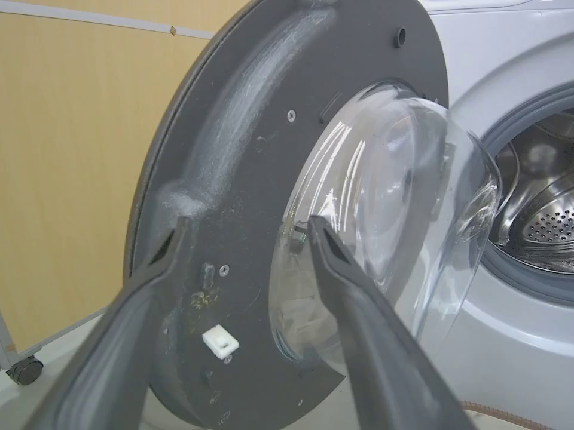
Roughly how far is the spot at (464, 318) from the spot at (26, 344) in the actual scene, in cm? about 93.1 centimetres
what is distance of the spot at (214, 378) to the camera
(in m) about 0.190 metres
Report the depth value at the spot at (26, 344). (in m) about 0.612 metres
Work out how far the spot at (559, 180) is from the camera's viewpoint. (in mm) about 742 millimetres
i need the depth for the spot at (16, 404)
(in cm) about 58.0 centimetres
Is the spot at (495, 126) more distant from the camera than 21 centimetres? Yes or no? yes
